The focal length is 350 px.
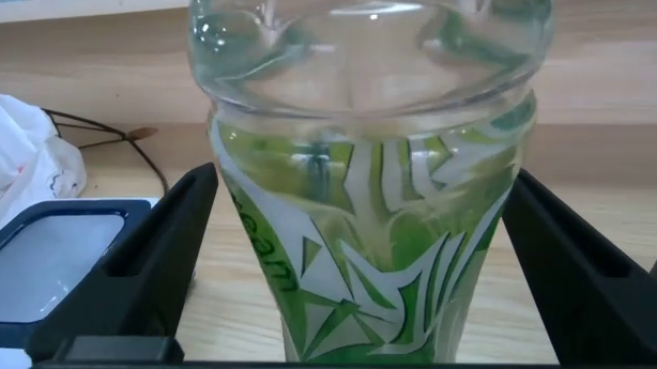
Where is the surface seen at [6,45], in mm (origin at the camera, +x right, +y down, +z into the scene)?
(-472, -204, 513)

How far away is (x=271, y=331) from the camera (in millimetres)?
208

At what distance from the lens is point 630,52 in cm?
34.3

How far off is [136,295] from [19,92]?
0.69 m

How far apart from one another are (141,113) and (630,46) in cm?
61.7

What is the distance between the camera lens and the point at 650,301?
6.9cm

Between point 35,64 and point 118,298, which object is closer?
point 118,298

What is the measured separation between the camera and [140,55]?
19.00 inches

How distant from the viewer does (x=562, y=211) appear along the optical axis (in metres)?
0.09

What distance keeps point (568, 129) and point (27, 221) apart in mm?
483

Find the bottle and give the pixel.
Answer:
[368,209]

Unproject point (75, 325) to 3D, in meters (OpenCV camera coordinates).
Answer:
(-0.046, 0.026, 0.063)

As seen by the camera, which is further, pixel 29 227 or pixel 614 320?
pixel 29 227

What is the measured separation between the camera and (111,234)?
0.632 feet

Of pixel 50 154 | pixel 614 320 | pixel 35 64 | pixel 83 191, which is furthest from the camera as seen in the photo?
pixel 35 64

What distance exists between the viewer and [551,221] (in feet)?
0.30

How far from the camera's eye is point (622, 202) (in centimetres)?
27.7

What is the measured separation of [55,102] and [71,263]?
51.9 centimetres
